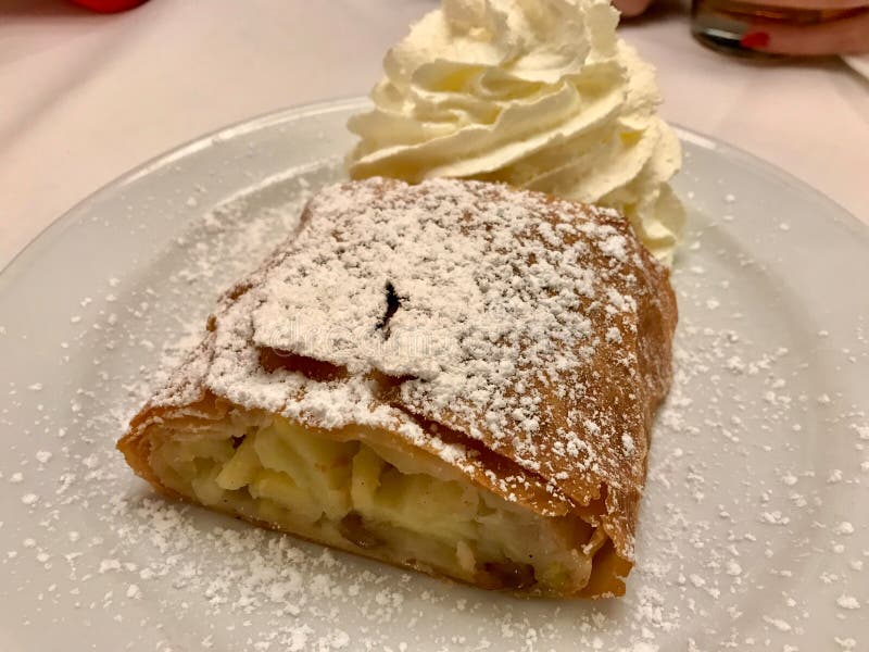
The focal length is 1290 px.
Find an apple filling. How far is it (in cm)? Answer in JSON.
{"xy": [376, 504], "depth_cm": 26.2}
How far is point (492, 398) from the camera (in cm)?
25.3
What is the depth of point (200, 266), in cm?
32.7
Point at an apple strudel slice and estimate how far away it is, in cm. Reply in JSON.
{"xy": [431, 387], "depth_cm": 25.3}
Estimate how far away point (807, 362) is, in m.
0.295
